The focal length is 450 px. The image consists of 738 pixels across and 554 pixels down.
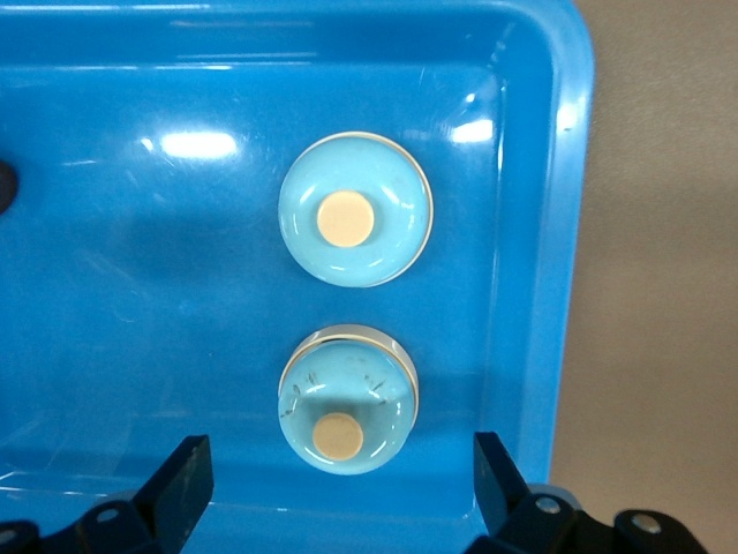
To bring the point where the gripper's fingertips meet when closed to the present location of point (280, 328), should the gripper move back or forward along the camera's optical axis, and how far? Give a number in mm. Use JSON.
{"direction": "forward", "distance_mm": 48}

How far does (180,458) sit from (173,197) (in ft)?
0.391

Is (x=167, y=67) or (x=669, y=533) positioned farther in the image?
(x=167, y=67)

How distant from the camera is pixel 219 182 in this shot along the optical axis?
19.8 cm

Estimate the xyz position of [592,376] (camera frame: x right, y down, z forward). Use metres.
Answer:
(0.103, 0.046, 0.207)

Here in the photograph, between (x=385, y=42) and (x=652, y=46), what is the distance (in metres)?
0.107

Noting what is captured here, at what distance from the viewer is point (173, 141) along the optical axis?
0.196m

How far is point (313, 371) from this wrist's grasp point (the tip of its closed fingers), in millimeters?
32

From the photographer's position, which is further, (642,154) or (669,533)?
(642,154)

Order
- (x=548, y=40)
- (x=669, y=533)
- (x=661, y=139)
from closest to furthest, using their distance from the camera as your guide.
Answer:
(x=669, y=533)
(x=548, y=40)
(x=661, y=139)

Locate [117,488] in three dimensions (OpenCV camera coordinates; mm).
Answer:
(-136, 112, 235)

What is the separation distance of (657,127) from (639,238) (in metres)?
0.046

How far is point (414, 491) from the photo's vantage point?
8.75 inches

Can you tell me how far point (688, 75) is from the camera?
0.177 m

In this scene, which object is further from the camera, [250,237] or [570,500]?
[250,237]

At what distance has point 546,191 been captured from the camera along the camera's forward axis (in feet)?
0.530

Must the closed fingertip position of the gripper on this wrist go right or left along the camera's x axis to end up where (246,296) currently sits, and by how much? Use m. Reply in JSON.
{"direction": "left", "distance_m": 0.048}

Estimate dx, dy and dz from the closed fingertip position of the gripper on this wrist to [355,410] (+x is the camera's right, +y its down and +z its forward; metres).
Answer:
(0.005, -0.008, 0.011)

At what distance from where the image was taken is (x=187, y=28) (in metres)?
0.167

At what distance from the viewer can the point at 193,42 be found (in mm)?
176

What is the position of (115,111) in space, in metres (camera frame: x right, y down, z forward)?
(-0.113, -0.074, 0.195)

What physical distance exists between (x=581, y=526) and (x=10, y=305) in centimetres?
25.9

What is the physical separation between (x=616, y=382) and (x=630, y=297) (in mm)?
41

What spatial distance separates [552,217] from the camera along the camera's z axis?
6.42 inches

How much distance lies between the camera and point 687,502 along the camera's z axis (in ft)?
0.710

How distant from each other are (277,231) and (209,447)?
3.73 inches

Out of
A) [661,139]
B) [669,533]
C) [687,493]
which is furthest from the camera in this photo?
[687,493]
